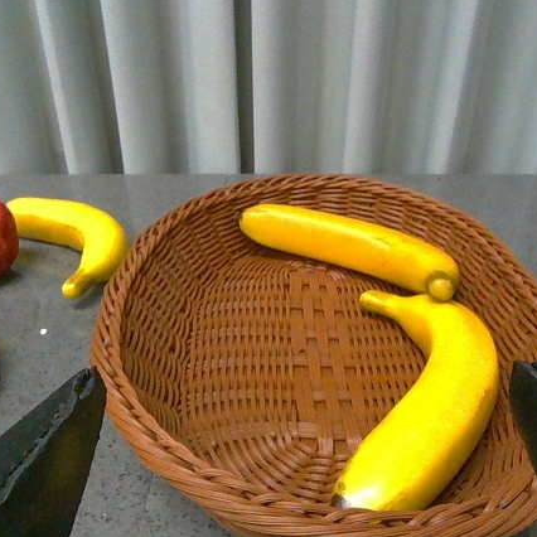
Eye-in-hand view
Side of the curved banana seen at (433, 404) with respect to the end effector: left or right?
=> Looks like right.
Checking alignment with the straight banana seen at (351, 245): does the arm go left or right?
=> I'm going with right.
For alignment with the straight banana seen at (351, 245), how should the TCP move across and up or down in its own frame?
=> It's 6.7 centimetres right and 11.0 centimetres down.
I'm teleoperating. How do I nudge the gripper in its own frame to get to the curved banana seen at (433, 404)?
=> It's 7.9 centimetres right, 10.9 centimetres down and 10.0 centimetres forward.
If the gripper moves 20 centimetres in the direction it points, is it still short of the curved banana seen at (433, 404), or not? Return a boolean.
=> false
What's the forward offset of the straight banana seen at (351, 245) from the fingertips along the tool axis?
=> 26.5 centimetres forward.
